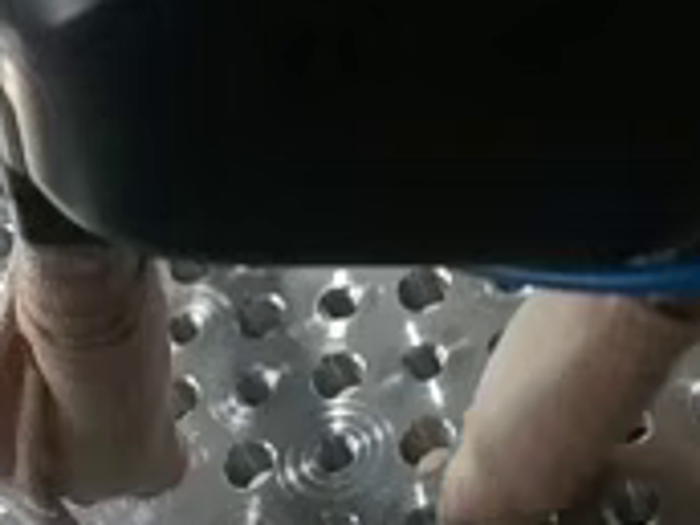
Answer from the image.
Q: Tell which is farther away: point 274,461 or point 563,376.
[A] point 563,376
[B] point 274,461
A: [B]
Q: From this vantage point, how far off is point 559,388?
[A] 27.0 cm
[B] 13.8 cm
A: [B]
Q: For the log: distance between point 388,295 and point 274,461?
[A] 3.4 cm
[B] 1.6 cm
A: [A]
